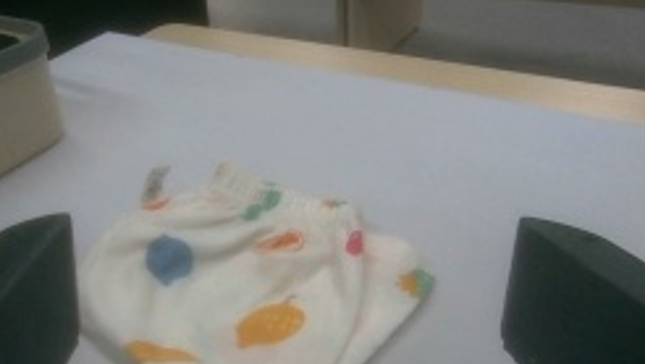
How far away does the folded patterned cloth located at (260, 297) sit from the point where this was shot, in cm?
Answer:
The depth is 28.8 cm.
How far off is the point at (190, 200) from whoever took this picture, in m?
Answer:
Looks like 0.339 m.
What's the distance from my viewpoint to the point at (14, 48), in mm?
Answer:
About 382 mm from the camera.
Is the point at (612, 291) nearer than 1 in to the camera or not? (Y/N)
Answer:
N.
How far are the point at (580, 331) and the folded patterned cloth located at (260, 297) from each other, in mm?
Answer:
Straight line: 220 mm.
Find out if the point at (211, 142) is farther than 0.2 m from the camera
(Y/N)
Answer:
Y.
